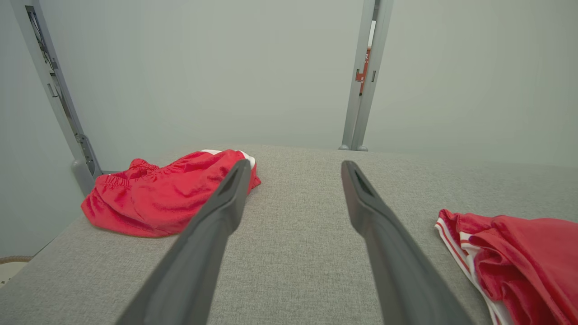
What's the distance to the surface at x=463, y=87 from the camera position (cm)? Answer in JSON.
Answer:
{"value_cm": 69.6}
What's the distance to the surface at x=141, y=164 from the camera position (cm)? Answer in JSON.
Answer:
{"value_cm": 34.1}
Distance of the surface at x=114, y=249 from the lens (cm)? Answer in JSON.
Answer:
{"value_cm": 24.1}
The surface at x=279, y=183 closer than the surface at x=136, y=279? Answer in JSON.
Answer:
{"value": false}
Compute the norm of the vector from the surface at x=514, y=16 to the surface at x=58, y=168. (in cm) Answer in JSON.
Answer:
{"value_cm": 135.7}
